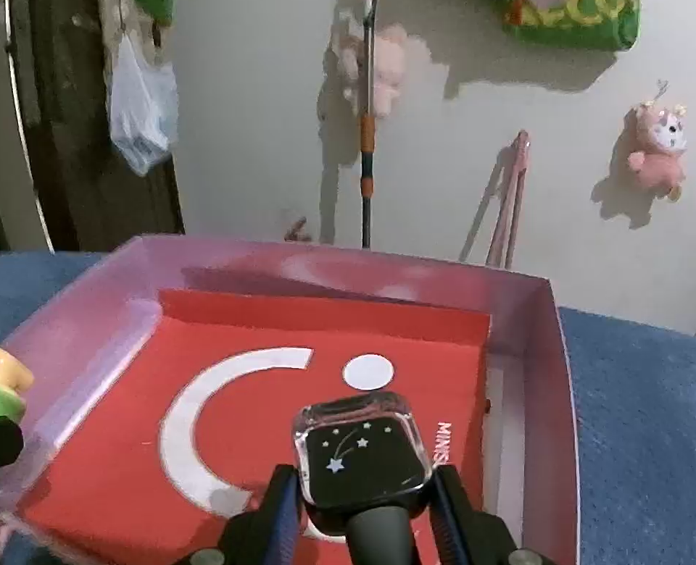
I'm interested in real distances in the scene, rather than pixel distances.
- I want to know how far the point at (551, 168) is from the point at (207, 293). A rough figure will do.
- around 1.04 m
- I want to know how far the point at (20, 553) is from the point at (241, 293). A rough figure will do.
- around 0.24 m
- I want to know how far the point at (110, 432) is from the point at (29, 289). A rough figure will do.
- around 0.30 m
- Of the point at (20, 553) and the point at (241, 293), which is a longer way from the camera?
- the point at (241, 293)
